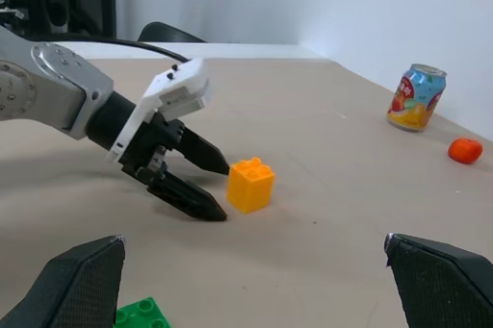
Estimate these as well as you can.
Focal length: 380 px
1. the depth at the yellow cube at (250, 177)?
That's 32.3 centimetres.
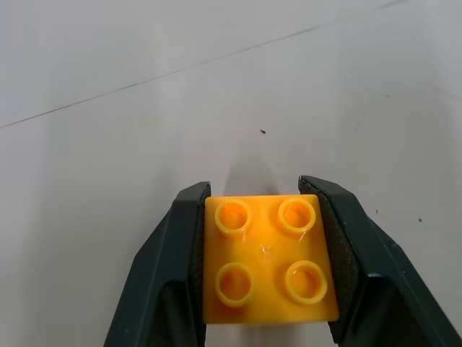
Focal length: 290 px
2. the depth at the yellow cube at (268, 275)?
That's 7.1 centimetres.
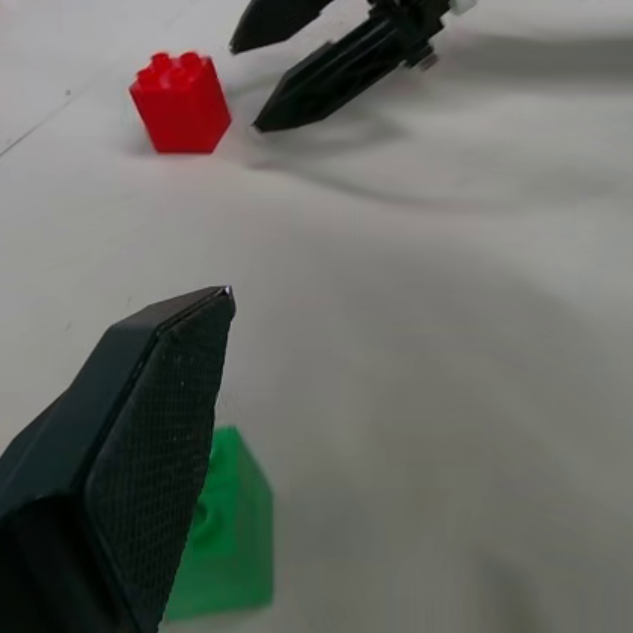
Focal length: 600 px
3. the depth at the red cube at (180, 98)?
That's 26.7 centimetres.
